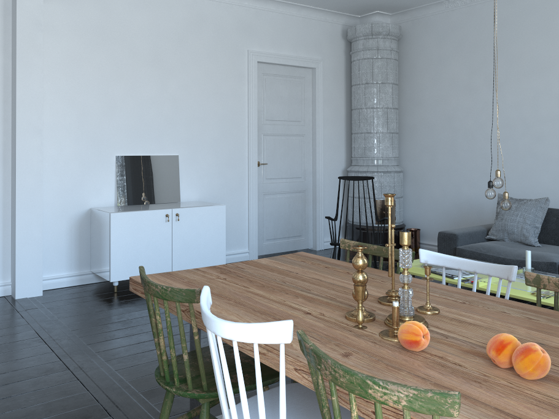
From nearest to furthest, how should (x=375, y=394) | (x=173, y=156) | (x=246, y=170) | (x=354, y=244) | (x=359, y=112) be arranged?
(x=375, y=394) < (x=354, y=244) < (x=173, y=156) < (x=246, y=170) < (x=359, y=112)

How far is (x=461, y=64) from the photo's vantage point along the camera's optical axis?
6.35 m

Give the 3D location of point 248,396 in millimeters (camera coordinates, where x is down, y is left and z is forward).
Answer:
(969, 166, 2962)

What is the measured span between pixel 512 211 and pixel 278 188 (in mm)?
2659

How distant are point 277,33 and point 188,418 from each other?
5121mm

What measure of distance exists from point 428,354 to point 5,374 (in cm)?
263

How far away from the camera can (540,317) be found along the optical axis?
1.92 metres

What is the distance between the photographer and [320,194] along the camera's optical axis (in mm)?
7028

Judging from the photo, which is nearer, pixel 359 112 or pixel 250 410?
pixel 250 410

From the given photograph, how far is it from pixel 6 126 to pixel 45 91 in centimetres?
47

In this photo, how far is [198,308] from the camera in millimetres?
1997

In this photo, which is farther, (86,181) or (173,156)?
(173,156)

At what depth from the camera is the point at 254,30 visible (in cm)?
622

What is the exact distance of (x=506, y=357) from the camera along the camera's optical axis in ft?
4.81

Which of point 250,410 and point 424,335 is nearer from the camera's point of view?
point 424,335

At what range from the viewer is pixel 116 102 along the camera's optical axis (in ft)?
17.4

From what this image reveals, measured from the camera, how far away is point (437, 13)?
654cm

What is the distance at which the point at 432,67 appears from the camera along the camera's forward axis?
6675mm

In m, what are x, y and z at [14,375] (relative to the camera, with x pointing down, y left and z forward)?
(0.95, 1.52, 3.20)

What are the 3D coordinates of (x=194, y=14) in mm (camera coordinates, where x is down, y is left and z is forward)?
(-2144, 934, 5732)

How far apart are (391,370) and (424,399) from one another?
0.37 m

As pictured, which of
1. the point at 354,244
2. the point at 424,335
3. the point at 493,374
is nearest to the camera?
the point at 493,374

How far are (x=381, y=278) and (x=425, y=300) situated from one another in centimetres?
35
